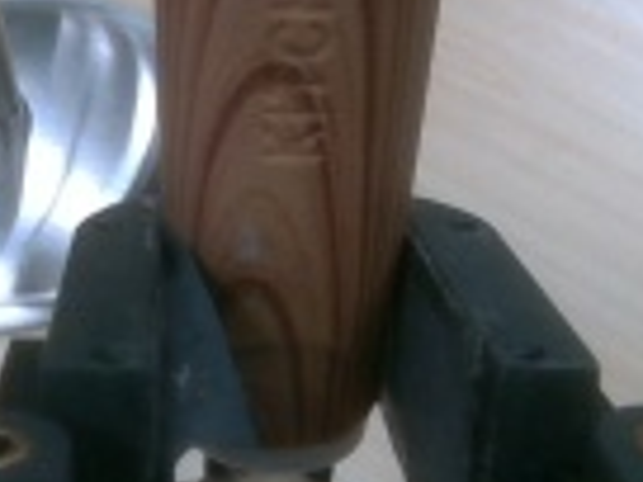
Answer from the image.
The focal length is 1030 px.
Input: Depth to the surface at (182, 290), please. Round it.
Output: Approximately 0.09 m
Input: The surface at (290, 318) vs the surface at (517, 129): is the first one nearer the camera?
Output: Yes
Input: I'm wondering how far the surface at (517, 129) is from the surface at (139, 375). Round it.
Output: Approximately 0.29 m
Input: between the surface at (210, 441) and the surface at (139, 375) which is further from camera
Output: The surface at (210, 441)
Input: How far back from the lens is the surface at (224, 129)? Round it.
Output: Approximately 0.09 m
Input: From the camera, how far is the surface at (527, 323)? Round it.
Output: Approximately 0.08 m
